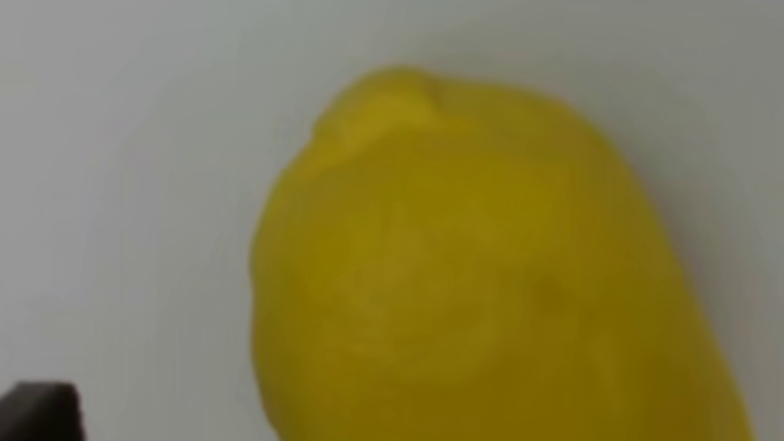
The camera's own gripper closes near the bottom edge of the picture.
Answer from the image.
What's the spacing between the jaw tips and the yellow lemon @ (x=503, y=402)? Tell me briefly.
Roughly 2.0 centimeters.
